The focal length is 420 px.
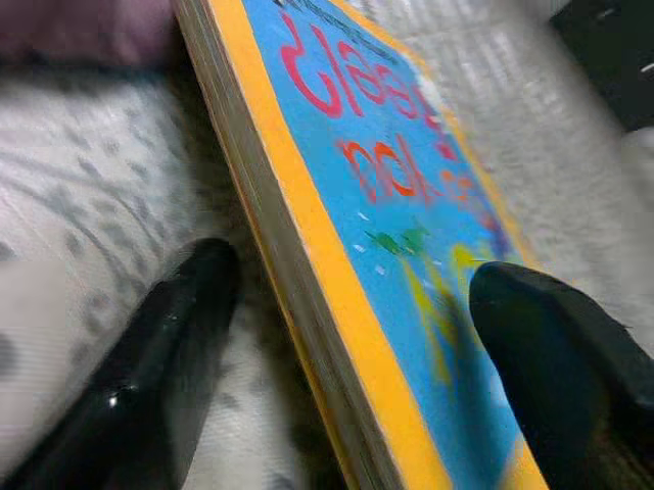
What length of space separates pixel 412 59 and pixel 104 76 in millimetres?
191

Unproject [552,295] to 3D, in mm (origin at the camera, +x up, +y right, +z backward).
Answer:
(-9, 39, -73)

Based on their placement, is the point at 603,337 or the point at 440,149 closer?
the point at 603,337

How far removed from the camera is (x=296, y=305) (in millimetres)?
82

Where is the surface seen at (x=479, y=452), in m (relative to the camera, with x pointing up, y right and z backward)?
(-0.043, 0.031, -0.084)

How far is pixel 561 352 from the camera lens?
6.9cm

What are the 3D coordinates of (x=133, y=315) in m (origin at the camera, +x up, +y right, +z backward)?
(-0.012, -0.032, -0.067)

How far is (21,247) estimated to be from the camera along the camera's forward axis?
81mm

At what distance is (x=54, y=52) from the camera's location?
0.10 m

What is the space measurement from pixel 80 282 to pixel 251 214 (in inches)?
1.48

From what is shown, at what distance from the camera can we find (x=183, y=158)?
0.394ft

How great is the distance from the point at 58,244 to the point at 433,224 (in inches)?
4.01

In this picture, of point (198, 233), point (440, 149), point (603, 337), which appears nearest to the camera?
point (603, 337)

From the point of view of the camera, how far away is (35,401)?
0.07 meters

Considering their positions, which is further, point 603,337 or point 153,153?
point 153,153

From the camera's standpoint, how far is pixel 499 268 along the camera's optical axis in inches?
3.76

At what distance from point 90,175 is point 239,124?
0.129ft

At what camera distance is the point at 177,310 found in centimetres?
6.7

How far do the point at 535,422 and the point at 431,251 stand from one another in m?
0.06

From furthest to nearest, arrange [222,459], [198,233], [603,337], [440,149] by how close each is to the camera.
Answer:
1. [440,149]
2. [198,233]
3. [222,459]
4. [603,337]

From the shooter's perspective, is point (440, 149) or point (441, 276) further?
point (440, 149)

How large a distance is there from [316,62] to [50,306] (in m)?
0.10

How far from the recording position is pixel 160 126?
120 millimetres
